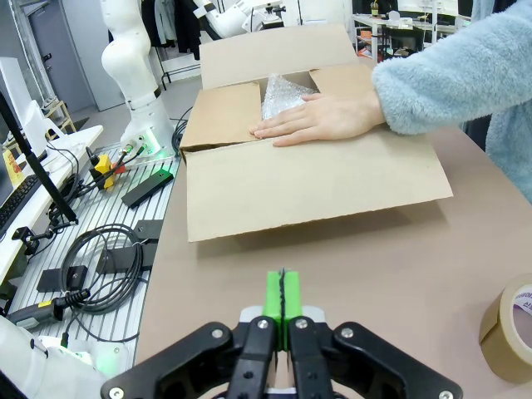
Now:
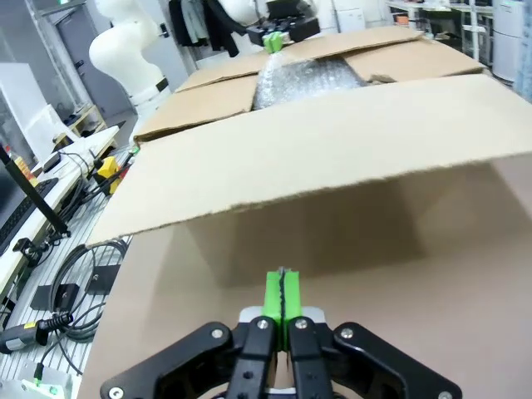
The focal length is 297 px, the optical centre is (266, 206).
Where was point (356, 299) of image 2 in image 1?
[332, 251]
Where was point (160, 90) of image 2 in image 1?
[156, 96]
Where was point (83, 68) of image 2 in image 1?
[50, 62]
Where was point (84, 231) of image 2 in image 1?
[83, 221]
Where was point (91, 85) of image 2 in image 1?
[55, 79]
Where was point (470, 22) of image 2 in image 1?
[430, 40]
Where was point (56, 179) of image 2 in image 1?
[48, 173]
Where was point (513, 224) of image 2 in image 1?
[430, 211]
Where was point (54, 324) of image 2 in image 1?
[72, 300]
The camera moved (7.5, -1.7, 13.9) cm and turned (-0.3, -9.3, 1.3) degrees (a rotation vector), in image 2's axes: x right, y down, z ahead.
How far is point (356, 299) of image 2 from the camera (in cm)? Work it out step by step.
Match in image 1: (332, 251)
Lens distortion: too large to triangulate
Estimated depth ≈ 20.2 cm
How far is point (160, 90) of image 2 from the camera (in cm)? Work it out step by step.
Match in image 1: (156, 96)
Lens distortion: too large to triangulate
Estimated depth ≈ 72.0 cm
